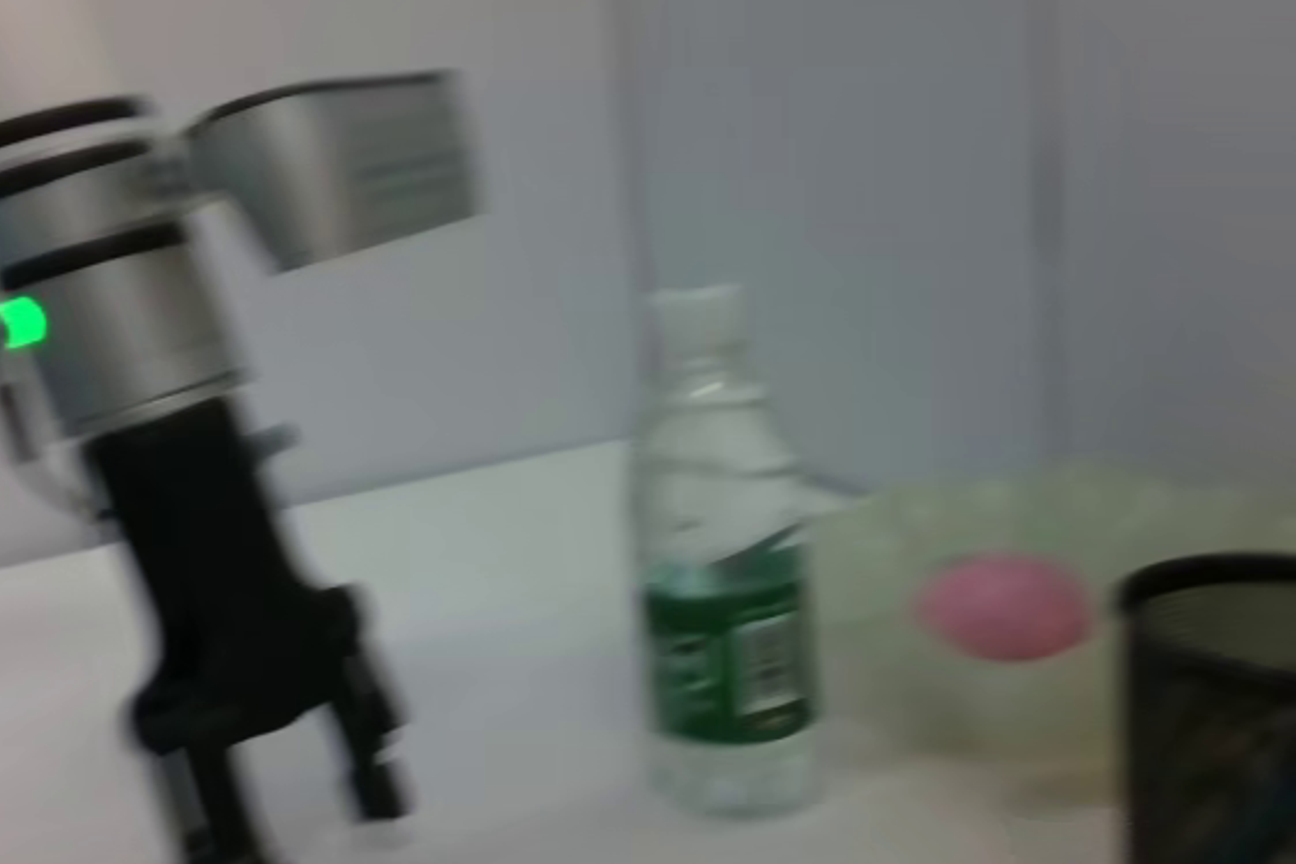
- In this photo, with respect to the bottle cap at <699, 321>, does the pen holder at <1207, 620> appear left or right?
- Right
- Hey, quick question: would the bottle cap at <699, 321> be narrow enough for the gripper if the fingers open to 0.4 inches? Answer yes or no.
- No
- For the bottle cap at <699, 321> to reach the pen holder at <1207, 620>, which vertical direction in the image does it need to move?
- Down
